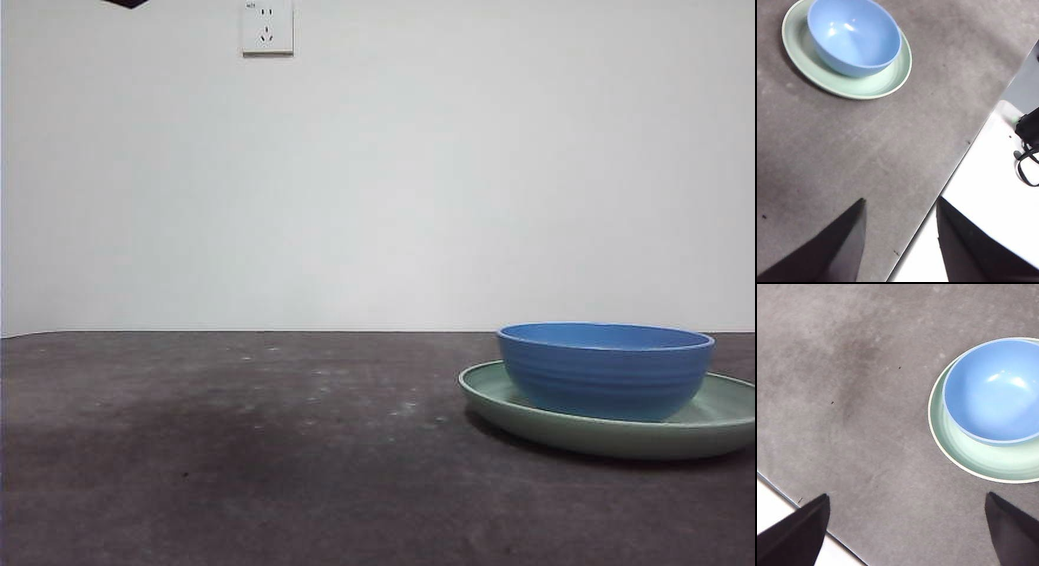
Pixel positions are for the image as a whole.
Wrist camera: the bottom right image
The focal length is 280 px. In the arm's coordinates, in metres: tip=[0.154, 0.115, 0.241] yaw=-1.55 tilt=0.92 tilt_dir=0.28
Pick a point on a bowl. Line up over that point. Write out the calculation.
Bowl: pixel (1007, 388)
Spot straight below the gripper: (973, 557)
Error right in the image ≈ 0.069 m
Error up in the image ≈ 0.205 m
Image right, in the arm's axes = (cos(yaw), sin(yaw)) = (cos(-1.55), sin(-1.55)) = (0.021, -1.000)
Image up, in the arm's axes = (-sin(yaw), cos(yaw)) = (1.000, 0.021)
Move = error right × image right + error up × image up = 0.069 × (0.021, -1.000) + 0.205 × (1.000, 0.021) = (0.206, -0.065) m
Target = tip + move = (0.154, 0.115) + (0.206, -0.065) = (0.360, 0.050) m
Length of the move = √(0.206² + (-0.065)²) = 0.216 m
Lined up already (within 0.02 m)? 0.216 ≥ 0.02, so no
